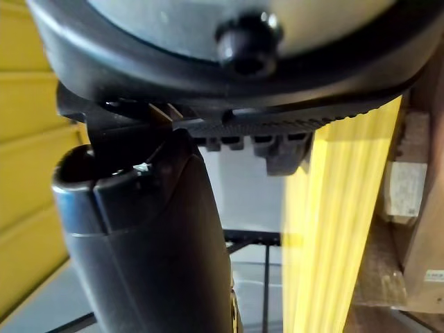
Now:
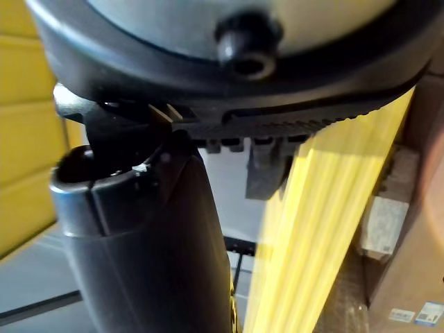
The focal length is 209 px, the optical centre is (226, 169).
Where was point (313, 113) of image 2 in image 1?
on the gripper
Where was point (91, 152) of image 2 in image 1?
on the gripper
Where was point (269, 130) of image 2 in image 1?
on the gripper
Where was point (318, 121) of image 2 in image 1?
on the gripper
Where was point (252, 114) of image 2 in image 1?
on the gripper
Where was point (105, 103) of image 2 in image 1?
on the gripper
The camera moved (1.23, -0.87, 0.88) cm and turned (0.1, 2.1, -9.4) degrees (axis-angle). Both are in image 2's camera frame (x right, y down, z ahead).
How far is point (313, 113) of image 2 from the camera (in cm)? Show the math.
In image 1: it moves with the camera, so can't triangulate
Estimated depth ≈ 7.0 cm
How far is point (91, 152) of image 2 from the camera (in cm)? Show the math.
In image 1: it moves with the camera, so can't triangulate
Estimated depth ≈ 7.2 cm
